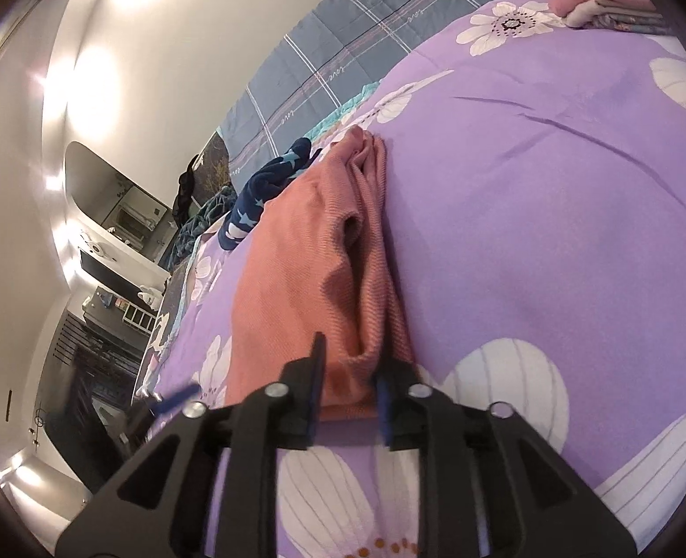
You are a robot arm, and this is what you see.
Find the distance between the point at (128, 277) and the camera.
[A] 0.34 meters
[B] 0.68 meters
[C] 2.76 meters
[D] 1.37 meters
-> C
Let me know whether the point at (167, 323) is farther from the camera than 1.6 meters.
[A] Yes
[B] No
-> B
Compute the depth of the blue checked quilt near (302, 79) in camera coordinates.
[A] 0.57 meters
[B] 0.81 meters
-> B
